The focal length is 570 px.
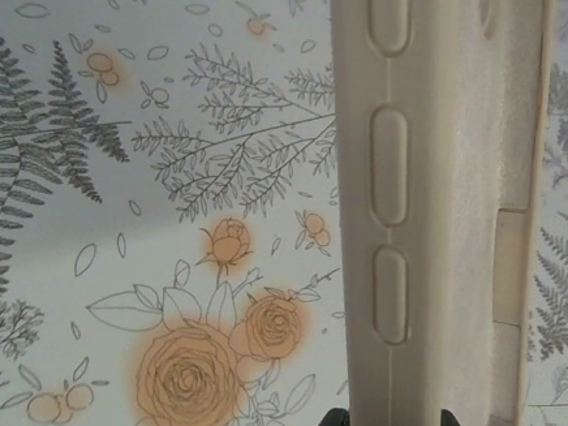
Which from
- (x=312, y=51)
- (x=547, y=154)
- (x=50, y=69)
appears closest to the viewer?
(x=50, y=69)

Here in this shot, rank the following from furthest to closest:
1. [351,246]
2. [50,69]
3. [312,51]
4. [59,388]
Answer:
1. [312,51]
2. [50,69]
3. [59,388]
4. [351,246]

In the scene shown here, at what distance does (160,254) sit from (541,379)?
9.54 inches

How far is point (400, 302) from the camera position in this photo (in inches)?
2.36

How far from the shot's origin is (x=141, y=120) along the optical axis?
0.234 m

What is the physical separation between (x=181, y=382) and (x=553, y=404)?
0.237 metres

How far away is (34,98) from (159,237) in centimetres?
6.4

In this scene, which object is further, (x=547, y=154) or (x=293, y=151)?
(x=547, y=154)

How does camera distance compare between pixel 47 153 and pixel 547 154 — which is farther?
pixel 547 154

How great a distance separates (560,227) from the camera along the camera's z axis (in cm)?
37.4

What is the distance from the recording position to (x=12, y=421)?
186 mm

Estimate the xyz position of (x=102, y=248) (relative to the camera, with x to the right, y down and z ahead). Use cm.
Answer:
(-6.3, 1.3, 21.3)

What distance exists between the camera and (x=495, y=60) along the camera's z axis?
12.2cm

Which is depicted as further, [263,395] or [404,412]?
[263,395]

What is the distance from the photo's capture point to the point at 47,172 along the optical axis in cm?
21.1

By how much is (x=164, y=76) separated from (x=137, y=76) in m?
0.011

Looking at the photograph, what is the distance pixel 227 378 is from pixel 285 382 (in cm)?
2.6

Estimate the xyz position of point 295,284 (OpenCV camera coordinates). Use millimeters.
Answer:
(6, 32, 250)

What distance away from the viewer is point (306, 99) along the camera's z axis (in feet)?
0.921

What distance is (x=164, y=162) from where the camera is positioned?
0.768 ft

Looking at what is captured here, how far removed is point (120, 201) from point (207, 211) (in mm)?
34

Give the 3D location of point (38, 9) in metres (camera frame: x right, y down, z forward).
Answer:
(-0.087, -0.073, 0.225)

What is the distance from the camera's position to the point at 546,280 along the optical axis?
350 mm
